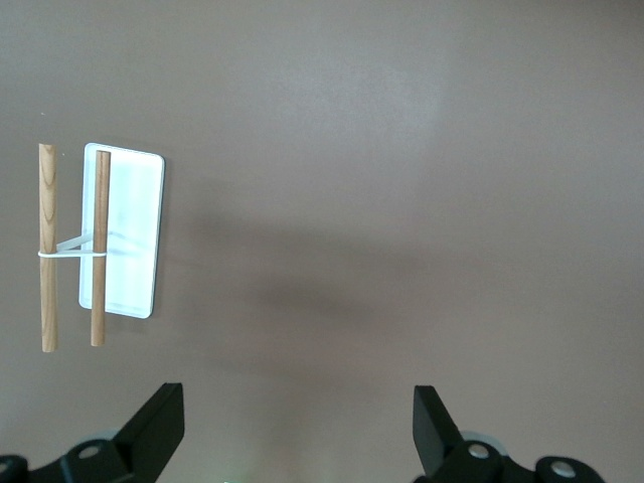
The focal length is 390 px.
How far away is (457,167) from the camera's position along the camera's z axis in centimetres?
51.2

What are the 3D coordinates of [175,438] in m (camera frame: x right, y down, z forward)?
(-0.056, 0.071, 0.144)

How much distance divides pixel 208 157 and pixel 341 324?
0.297m

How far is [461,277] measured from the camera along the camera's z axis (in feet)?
1.788

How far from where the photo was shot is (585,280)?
0.540 m

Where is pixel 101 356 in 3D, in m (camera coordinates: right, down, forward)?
(-0.343, 0.170, 0.592)

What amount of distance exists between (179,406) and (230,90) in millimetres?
444

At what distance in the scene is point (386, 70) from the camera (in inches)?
19.20

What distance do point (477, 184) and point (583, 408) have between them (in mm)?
384

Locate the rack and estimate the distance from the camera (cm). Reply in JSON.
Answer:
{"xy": [126, 231], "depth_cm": 54.3}

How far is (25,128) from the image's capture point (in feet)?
1.699

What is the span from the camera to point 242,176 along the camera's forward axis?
523mm

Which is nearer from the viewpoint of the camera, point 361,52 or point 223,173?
point 361,52

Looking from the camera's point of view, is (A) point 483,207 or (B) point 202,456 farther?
(B) point 202,456

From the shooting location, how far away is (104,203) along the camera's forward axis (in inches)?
17.24

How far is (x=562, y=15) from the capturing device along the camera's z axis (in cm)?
46.7

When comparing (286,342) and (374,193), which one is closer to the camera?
(374,193)

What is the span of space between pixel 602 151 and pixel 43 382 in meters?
0.875
